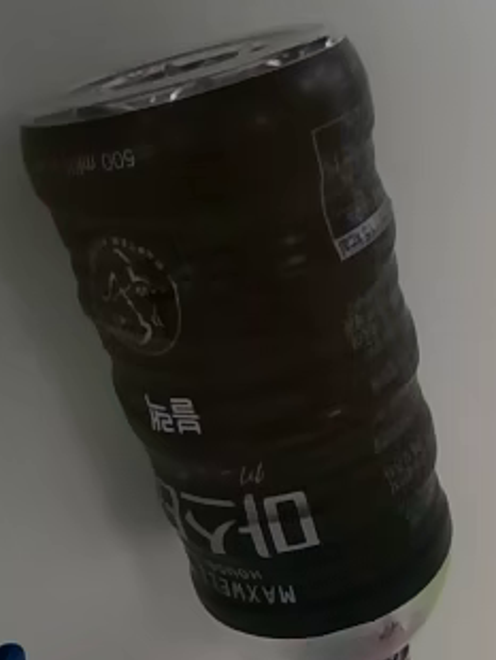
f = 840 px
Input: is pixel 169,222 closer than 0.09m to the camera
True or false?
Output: false
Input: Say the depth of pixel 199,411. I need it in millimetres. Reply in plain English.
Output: Relative to the camera, pixel 199,411 sits at a depth of 166mm.
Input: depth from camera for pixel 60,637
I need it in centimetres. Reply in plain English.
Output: The camera sees pixel 60,637 at a depth of 21.6cm.
